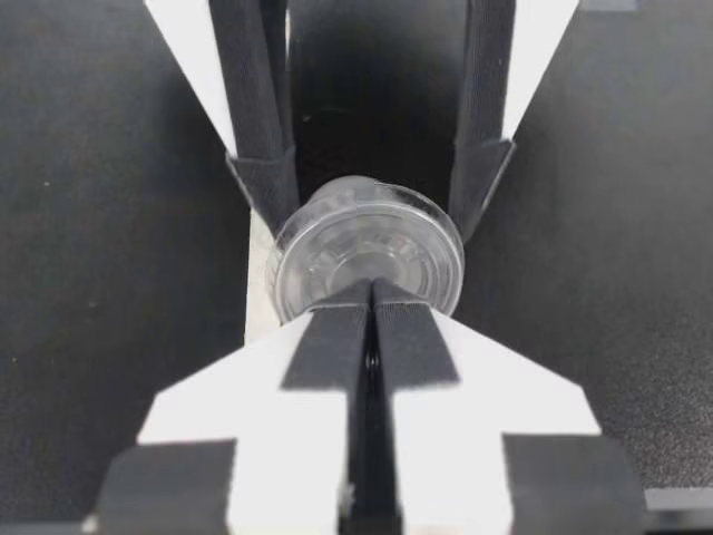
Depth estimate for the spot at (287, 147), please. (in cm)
15.6 centimetres
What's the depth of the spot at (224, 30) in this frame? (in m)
0.133 metres
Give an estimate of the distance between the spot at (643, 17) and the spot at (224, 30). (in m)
0.151 metres
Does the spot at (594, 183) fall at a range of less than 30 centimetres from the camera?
Yes
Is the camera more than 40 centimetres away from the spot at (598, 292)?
No
